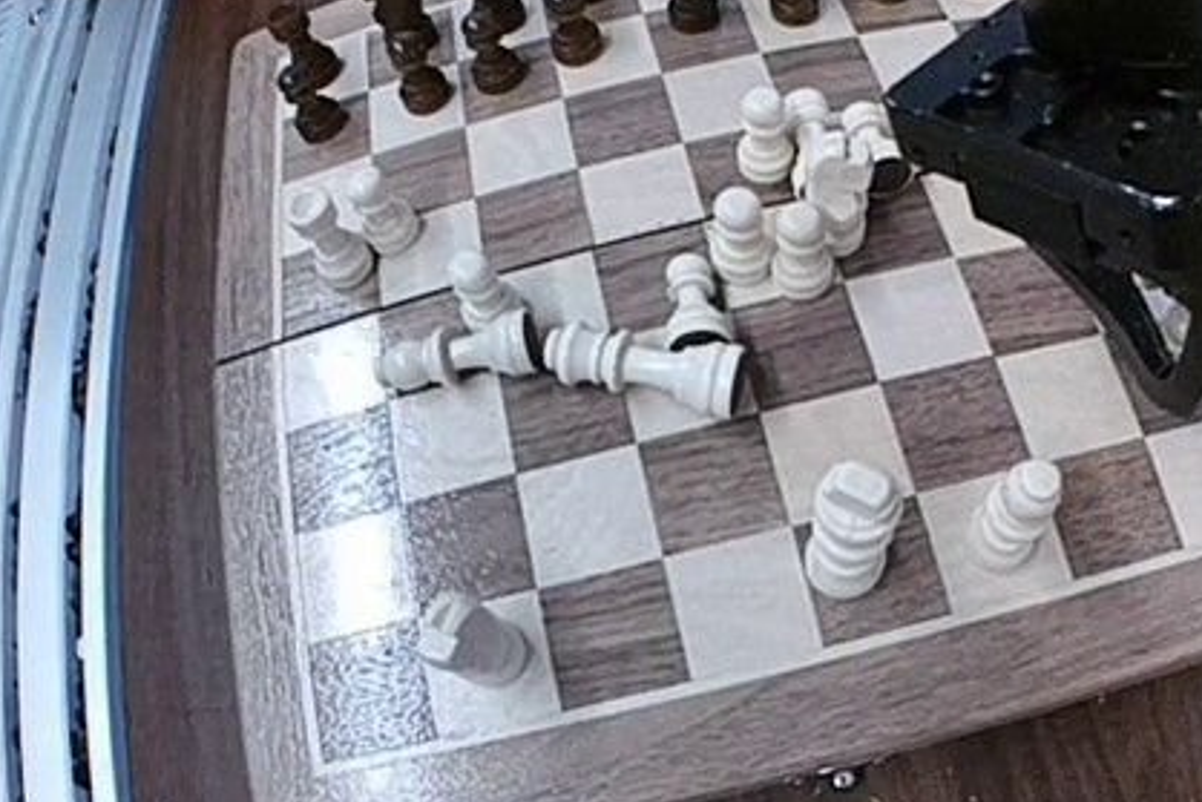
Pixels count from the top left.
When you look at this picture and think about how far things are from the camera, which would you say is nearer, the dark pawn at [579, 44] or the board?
board
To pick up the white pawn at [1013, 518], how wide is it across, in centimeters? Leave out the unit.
1.5
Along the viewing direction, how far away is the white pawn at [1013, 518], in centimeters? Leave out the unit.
20.6
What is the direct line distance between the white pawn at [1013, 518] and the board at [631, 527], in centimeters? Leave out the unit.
8.8
